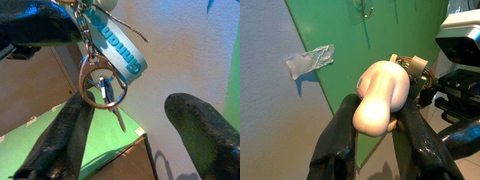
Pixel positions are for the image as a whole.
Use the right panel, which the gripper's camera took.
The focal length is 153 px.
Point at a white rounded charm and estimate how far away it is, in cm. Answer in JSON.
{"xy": [380, 95], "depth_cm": 6.8}
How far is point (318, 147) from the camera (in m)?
0.07
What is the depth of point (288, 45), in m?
0.17
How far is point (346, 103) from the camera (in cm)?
8.5
